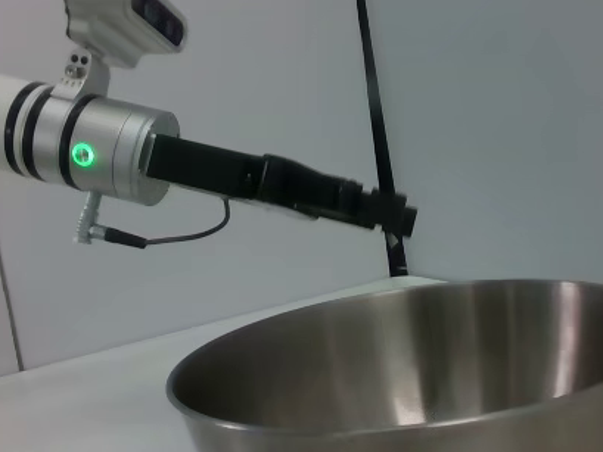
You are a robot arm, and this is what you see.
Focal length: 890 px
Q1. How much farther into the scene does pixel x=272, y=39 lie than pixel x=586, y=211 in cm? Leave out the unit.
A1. 18.4

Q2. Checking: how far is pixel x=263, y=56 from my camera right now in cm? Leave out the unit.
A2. 92.0

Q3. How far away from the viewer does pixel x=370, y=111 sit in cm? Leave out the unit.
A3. 98.9

